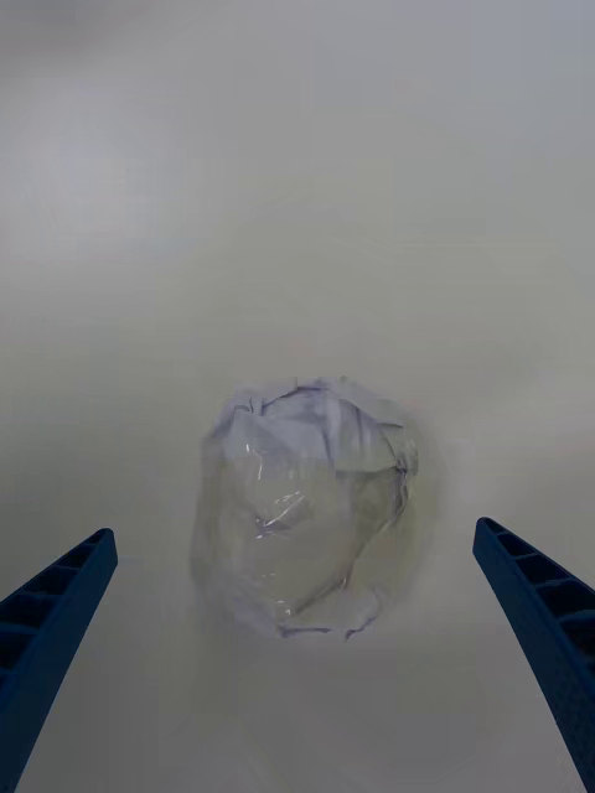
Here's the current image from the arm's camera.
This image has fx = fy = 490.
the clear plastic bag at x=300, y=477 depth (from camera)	125mm
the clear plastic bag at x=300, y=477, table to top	69mm
